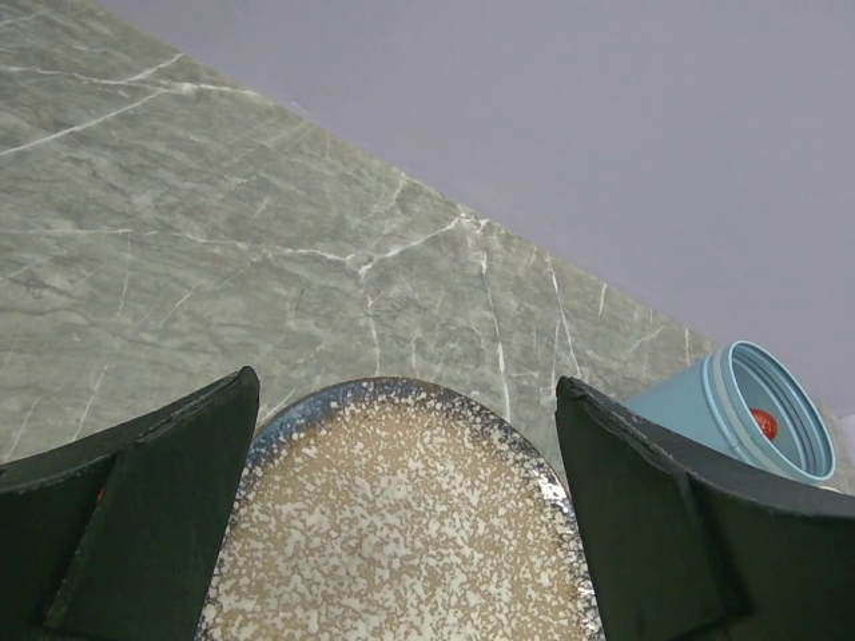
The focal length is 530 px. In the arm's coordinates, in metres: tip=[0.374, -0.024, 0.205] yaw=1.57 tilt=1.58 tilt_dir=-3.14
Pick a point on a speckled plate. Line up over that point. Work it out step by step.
Speckled plate: pixel (307, 414)
Where the gripper would land: (234, 549)
Gap right in the picture ≈ 0.023 m
Gap up in the picture ≈ 0.081 m
Picture right, in the arm's axes = (cos(yaw), sin(yaw)) = (cos(1.57), sin(1.57)) = (0.001, 1.000)
Picture up, in the arm's axes = (-sin(yaw), cos(yaw)) = (-1.000, 0.001)
Move = gap right × picture right + gap up × picture up = 0.023 × (0.001, 1.000) + 0.081 × (-1.000, 0.001) = (-0.081, 0.023) m
Target = tip + move = (0.374, -0.024) + (-0.081, 0.023) = (0.293, -0.001) m
Length of the move = √((-0.081)² + 0.023²) = 0.084 m
Already lined up (within 0.02 m)? 0.084 ≥ 0.02, so no
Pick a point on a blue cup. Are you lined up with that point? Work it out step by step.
Blue cup: pixel (704, 403)
Where the gripper would land: (234, 549)
Gap right in the picture ≈ 0.257 m
Gap up in the picture ≈ 0.104 m
Picture right, in the arm's axes = (cos(yaw), sin(yaw)) = (cos(1.57), sin(1.57)) = (0.001, 1.000)
Picture up, in the arm's axes = (-sin(yaw), cos(yaw)) = (-1.000, 0.001)
Move = gap right × picture right + gap up × picture up = 0.257 × (0.001, 1.000) + 0.104 × (-1.000, 0.001) = (-0.104, 0.257) m
Target = tip + move = (0.374, -0.024) + (-0.104, 0.257) = (0.270, 0.233) m
Length of the move = √((-0.104)² + 0.257²) = 0.277 m
Lined up (within 0.02 m)? 0.277 ≥ 0.02, so no
